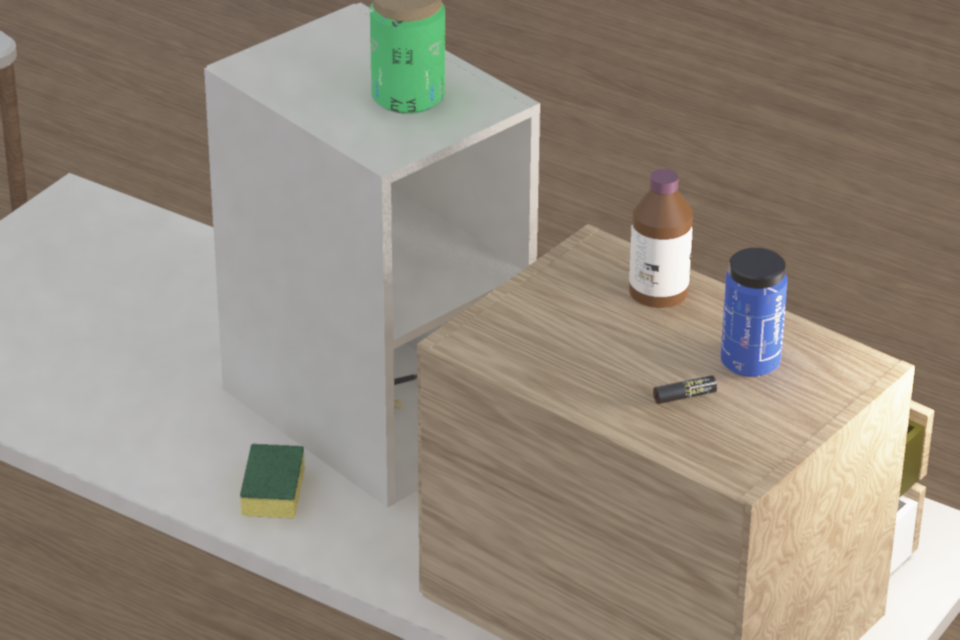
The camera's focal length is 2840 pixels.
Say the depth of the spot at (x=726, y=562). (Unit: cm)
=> 286cm.
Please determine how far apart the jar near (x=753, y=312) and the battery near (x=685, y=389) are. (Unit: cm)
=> I'd say 11cm.
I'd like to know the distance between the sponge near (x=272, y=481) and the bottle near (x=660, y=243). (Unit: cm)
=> About 59cm apart.
